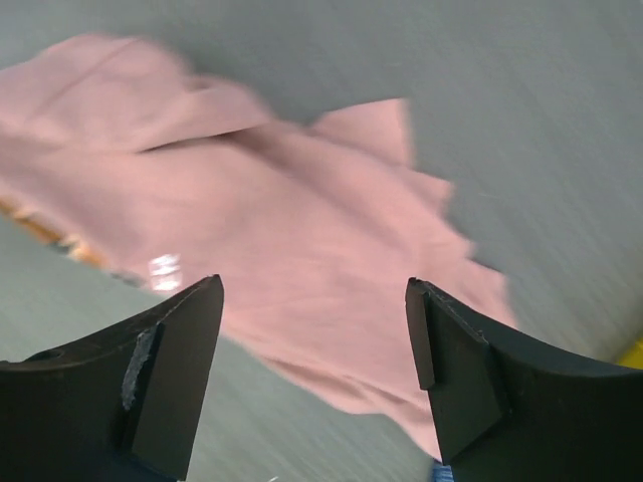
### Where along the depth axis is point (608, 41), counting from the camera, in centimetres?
Estimated at 38.8 cm.

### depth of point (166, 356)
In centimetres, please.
About 9.6 cm from the camera.

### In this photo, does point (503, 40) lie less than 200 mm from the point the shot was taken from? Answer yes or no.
No.

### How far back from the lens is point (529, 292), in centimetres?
That's 40.0 cm.

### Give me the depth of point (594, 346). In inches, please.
It's 16.6 in away.

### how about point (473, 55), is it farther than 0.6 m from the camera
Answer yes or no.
No.

